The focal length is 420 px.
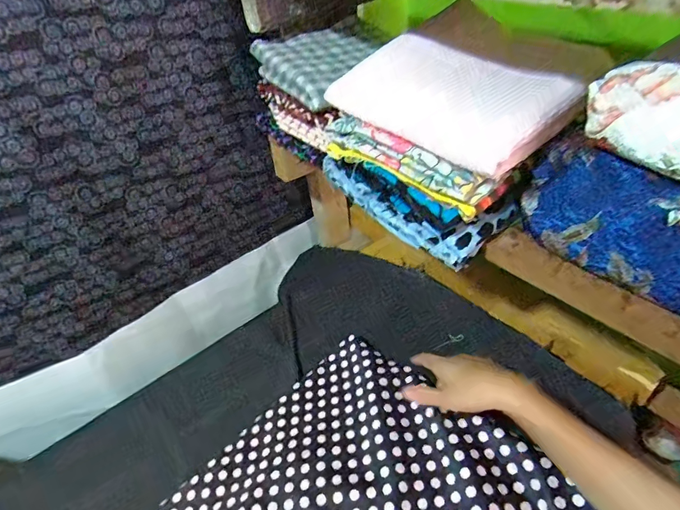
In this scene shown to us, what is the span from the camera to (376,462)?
0.45m

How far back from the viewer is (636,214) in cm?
31.2

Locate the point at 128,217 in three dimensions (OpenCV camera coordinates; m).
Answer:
(-0.318, -0.056, 0.633)

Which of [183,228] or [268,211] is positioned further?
[268,211]

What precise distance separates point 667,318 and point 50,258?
2.293 ft

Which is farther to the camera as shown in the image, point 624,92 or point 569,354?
point 569,354

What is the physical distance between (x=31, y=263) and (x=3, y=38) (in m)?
0.27

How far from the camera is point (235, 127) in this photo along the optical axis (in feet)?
2.24

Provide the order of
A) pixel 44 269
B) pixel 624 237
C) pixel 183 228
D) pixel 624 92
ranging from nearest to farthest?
pixel 624 92
pixel 624 237
pixel 44 269
pixel 183 228

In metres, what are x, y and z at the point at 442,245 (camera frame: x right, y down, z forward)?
(0.098, -0.009, 0.401)

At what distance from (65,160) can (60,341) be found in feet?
0.92

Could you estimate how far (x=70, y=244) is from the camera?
0.59 meters

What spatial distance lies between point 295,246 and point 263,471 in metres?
0.49

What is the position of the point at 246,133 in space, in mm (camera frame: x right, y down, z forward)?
(-154, -201, 695)

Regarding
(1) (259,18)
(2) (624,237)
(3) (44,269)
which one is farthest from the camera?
(3) (44,269)

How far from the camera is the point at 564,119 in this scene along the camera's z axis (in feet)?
1.17

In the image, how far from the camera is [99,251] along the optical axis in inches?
24.46

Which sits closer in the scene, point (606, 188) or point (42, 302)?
point (606, 188)

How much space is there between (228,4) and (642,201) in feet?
1.84

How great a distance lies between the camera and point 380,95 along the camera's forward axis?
16.94 inches

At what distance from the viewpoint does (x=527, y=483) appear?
0.41 m

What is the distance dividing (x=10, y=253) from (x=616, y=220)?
67.7 cm

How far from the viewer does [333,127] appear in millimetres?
457
